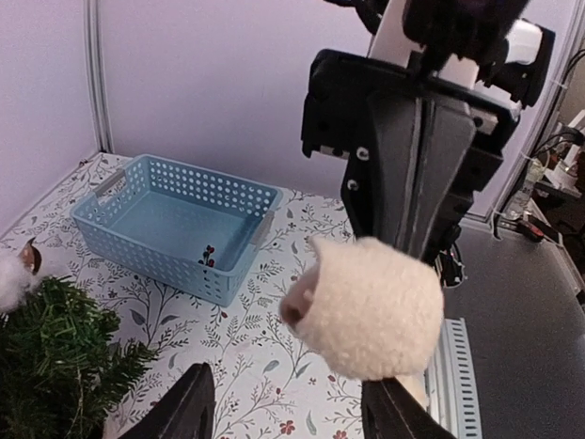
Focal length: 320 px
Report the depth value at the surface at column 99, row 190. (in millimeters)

463mm.

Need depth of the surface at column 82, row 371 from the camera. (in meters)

0.164m.

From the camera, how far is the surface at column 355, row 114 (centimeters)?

13.5cm.

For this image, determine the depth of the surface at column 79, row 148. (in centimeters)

66.0cm.

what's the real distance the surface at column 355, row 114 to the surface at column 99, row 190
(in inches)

18.8in.

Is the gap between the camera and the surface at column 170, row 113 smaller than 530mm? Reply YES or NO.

NO.

